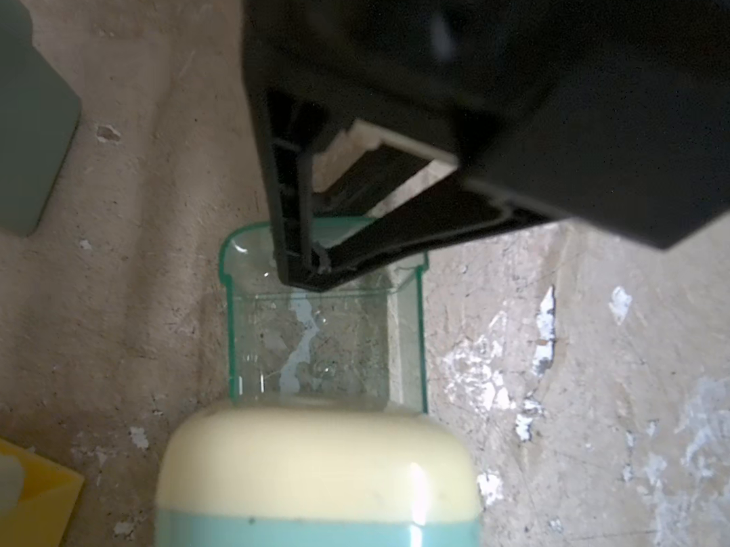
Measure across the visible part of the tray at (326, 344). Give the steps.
Real size ≈ 6.6 cm
Edge pixels: (226, 311), (422, 322)
Apparent size = √((422 - 226)² + (322 - 311)²) = 196 px
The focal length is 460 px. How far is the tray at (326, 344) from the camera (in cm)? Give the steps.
Distance = focal length · real size / apparent size = 460 · 6.6 / 196 = 15.5 cm
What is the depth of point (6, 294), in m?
0.158
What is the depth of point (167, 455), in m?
0.075
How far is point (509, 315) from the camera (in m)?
0.149
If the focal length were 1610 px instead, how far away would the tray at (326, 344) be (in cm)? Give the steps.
Distance = focal length · real size / apparent size = 1610 · 6.6 / 196 = 54.2 cm
